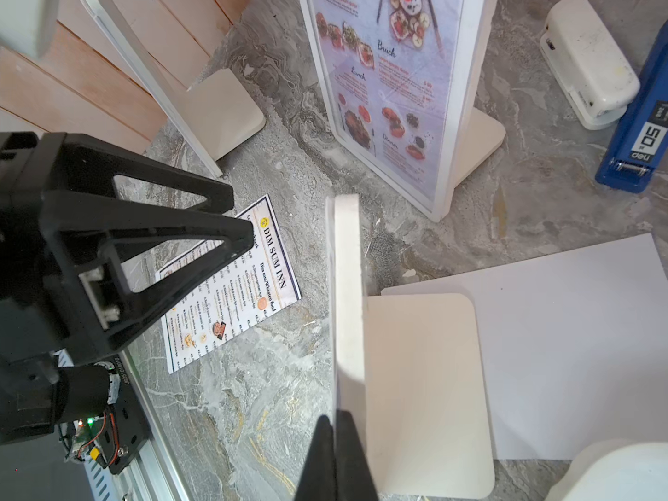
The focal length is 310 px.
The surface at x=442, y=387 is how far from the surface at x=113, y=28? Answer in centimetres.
40.7 cm
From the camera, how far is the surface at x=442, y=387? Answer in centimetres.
26.3 cm
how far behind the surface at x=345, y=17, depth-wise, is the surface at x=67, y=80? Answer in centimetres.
24.8 cm
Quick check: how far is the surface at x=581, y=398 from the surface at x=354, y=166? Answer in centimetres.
28.6 cm
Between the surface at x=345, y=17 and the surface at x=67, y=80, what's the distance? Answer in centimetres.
48.3 cm
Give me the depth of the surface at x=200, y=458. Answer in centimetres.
34.9 cm
